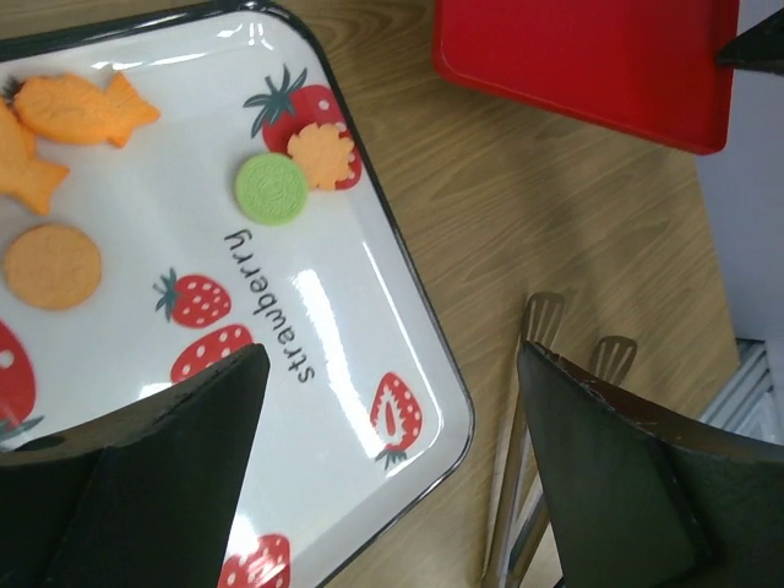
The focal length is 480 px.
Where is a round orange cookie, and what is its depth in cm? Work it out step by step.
Location: (53, 262)
Endpoints: (52, 224), (52, 309)
Size in the image = 309 − 224 = 85 px
Real size ≈ 4.3 cm
Depth = focal length × real size ÷ size in the image = 480 × 4.3 ÷ 85 = 24.3 cm
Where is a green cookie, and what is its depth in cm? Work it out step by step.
Location: (271, 186)
Endpoints: (235, 189), (306, 189)
Size in the image = 306 − 235 = 71 px
Real size ≈ 4.3 cm
Depth = focal length × real size ÷ size in the image = 480 × 4.3 ÷ 71 = 29.1 cm
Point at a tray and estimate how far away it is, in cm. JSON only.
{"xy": [625, 66], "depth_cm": 32.7}
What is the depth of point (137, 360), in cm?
26.8
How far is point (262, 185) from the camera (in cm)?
29.2
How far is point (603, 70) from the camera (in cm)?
32.0
